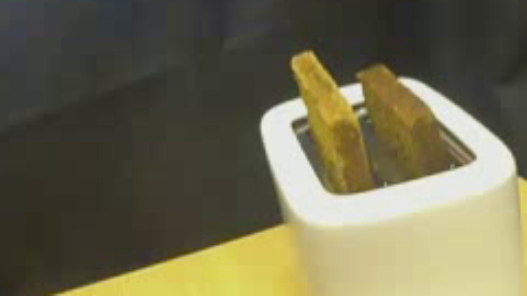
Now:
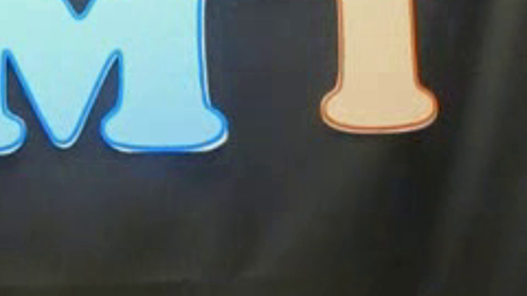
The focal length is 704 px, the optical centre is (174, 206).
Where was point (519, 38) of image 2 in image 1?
out of view
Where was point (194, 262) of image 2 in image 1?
[168, 57]
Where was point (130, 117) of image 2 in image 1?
out of view
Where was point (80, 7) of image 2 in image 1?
out of view
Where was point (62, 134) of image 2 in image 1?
out of view
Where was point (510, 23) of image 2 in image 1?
out of view
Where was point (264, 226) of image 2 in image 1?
out of view
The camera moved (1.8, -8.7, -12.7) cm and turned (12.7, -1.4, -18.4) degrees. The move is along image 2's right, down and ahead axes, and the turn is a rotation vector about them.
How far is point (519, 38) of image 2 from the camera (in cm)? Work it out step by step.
In image 1: out of view, so can't triangulate
Depth by eye ≈ 89.7 cm
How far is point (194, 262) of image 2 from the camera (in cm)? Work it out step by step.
In image 1: (168, 57)
Lens distortion: too large to triangulate
Depth by eye ≈ 89.7 cm
